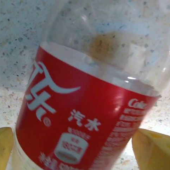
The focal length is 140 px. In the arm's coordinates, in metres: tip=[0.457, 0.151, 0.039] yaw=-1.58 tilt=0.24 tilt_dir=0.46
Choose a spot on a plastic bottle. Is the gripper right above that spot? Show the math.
Plastic bottle: at (77, 117)
Where the gripper would land: (75, 117)
Gap right in the image ≈ 0.006 m
Gap up in the image ≈ 0.030 m
Image right, in the arm's axes = (cos(yaw), sin(yaw)) = (cos(-1.58), sin(-1.58)) = (-0.009, -1.000)
Image up, in the arm's axes = (-sin(yaw), cos(yaw)) = (1.000, -0.009)
Move = gap right * image right + gap up * image up = 0.006 * (-0.009, -1.000) + 0.030 * (1.000, -0.009) = (0.030, -0.006) m
Target = tip + move = (0.457, 0.151) + (0.030, -0.006) = (0.487, 0.145) m
Distance to move = sqrt(0.030^2 + (-0.006)^2) = 0.031 m
Lined up (within 0.02 m)? 0.031 >= 0.02, so no
